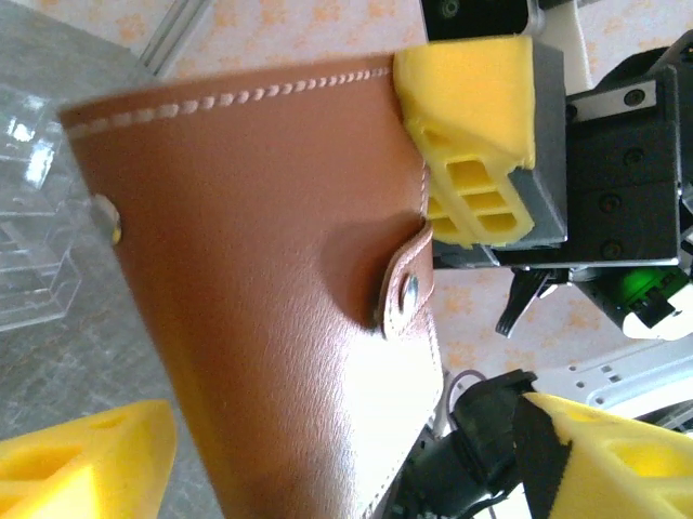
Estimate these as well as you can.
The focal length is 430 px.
Of the point at (21, 175) and the point at (344, 21), the one with the larger depth is the point at (344, 21).
Measured from the camera, the point at (671, 207) sits behind the point at (139, 251) by 61 millimeters.
Between the point at (340, 287) and the point at (447, 350), the more distant from the lens is the point at (447, 350).
The camera sees the point at (134, 414) at a depth of 82 millimeters.
